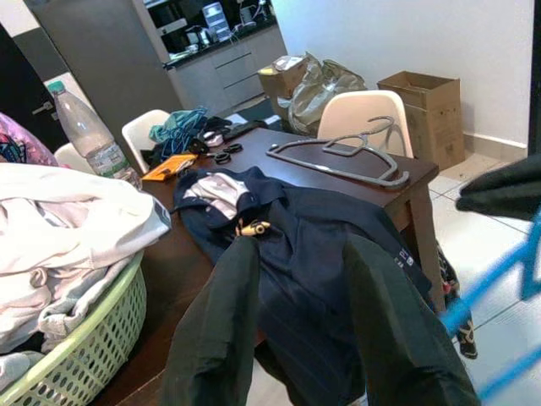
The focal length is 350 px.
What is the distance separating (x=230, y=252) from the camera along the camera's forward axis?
0.287ft

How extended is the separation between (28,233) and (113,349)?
0.134 metres

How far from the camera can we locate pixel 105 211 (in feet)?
1.149

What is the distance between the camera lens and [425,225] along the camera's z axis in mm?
505

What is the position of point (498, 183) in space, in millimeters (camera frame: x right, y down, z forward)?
(130, -11, 200)

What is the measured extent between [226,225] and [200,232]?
0.064m

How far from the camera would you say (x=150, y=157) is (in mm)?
1485

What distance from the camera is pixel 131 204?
1.175ft

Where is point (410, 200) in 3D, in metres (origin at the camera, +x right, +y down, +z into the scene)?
(0.184, -0.003, 0.468)

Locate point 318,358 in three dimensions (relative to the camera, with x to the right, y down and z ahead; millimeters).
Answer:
(53, 184, 410)

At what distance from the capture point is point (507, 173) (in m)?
0.197

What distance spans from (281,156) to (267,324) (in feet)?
1.278

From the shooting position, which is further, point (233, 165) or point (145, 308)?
point (233, 165)

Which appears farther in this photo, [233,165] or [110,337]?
[233,165]

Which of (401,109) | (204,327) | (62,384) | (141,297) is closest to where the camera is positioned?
(204,327)

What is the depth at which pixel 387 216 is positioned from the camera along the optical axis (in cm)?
41.5

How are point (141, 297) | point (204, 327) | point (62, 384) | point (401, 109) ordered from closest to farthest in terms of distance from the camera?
point (204, 327) → point (62, 384) → point (141, 297) → point (401, 109)

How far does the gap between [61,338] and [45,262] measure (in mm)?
67

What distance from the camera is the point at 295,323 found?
15.06 inches

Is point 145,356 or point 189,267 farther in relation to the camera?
point 189,267

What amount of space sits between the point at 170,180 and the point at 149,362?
529 millimetres

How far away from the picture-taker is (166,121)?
59.60 inches

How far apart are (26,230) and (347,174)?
40.6cm
